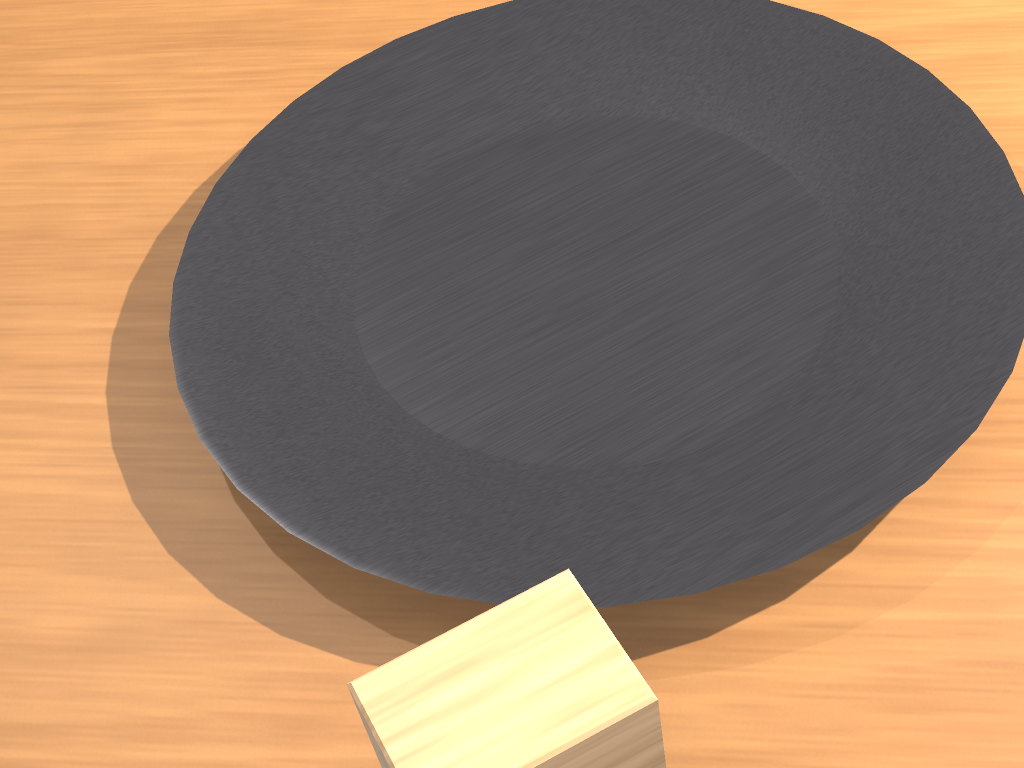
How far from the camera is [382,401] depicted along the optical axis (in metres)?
0.46

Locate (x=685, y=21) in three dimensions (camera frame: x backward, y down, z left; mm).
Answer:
(-547, -128, -61)

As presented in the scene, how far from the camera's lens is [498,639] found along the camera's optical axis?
338mm

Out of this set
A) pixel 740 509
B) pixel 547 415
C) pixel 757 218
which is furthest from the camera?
pixel 757 218

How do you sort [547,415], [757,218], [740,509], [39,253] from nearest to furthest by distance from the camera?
1. [740,509]
2. [547,415]
3. [757,218]
4. [39,253]

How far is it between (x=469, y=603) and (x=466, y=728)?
94 mm

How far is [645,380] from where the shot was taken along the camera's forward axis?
45.6 centimetres

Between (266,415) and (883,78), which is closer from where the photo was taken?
(266,415)

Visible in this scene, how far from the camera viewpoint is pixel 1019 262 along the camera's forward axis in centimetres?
44.9

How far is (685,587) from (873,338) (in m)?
0.10

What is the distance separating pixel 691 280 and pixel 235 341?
0.14 m

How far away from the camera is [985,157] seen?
1.573 ft

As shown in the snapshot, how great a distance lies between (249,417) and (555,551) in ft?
0.34

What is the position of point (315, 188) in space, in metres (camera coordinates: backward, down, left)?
(-0.520, -0.065, 0.066)

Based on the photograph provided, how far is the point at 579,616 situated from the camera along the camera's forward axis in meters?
0.34

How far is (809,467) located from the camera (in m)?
0.42

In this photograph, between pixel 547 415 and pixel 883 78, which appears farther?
pixel 883 78

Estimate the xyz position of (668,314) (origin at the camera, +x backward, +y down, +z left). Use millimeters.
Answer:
(-472, -21, -48)

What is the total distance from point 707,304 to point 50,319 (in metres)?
0.21

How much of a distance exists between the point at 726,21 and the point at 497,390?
17.2 centimetres

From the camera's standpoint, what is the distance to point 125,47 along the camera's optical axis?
607 mm

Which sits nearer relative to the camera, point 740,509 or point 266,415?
point 740,509

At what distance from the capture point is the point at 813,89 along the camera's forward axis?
0.52m
